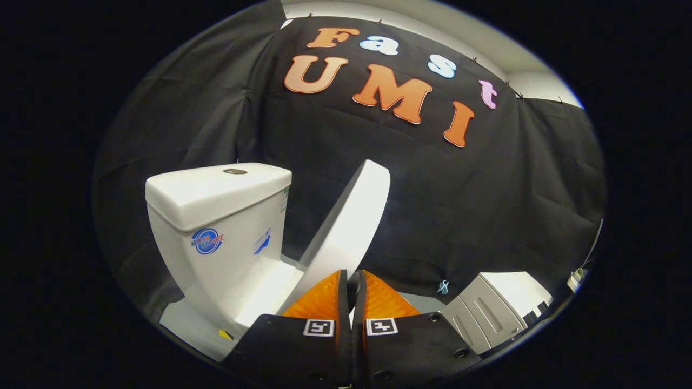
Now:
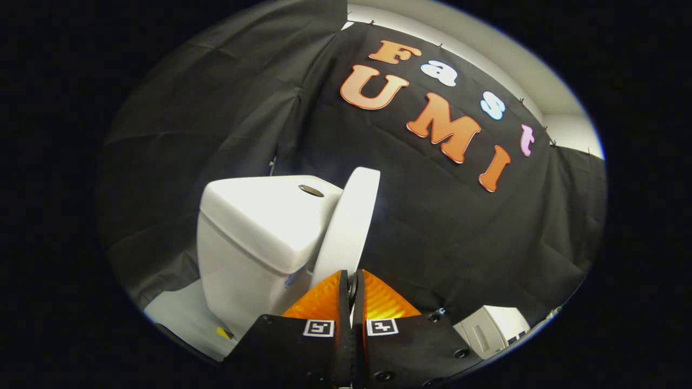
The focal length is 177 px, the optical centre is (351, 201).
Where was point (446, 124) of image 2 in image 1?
[393, 89]
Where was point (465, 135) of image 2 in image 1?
[417, 96]
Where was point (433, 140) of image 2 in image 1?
[383, 107]
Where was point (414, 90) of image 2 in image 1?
[355, 65]
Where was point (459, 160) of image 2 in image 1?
[416, 120]
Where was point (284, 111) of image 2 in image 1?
[235, 114]
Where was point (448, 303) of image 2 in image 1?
[450, 274]
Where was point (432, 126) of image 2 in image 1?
[379, 93]
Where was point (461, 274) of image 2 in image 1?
[454, 239]
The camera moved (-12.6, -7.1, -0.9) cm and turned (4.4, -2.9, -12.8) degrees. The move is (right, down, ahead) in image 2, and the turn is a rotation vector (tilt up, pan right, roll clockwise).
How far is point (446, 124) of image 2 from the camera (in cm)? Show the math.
Same point in image 1: (393, 89)
Lens distortion: too large to triangulate
Estimated depth ≈ 86.3 cm
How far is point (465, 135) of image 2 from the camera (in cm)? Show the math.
Same point in image 1: (417, 96)
Lens distortion: too large to triangulate
Estimated depth ≈ 85.9 cm
